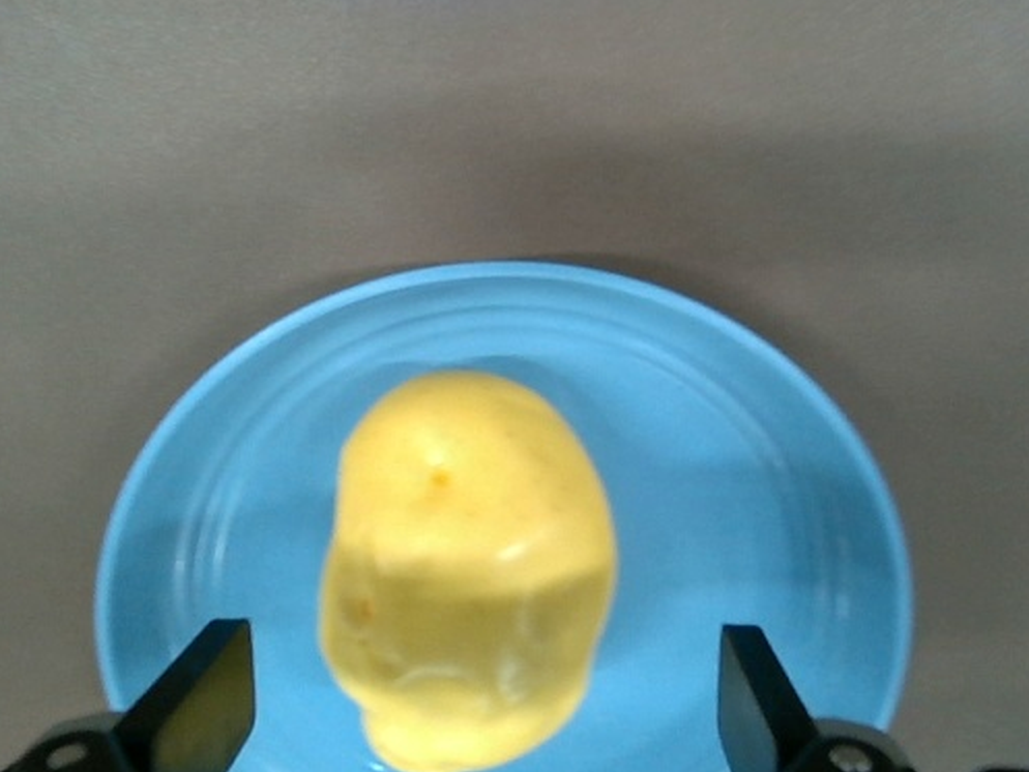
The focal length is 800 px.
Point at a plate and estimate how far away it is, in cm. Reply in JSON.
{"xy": [750, 497], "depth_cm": 20.5}
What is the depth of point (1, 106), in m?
0.186
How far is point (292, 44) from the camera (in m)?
0.183
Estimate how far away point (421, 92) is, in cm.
18.6
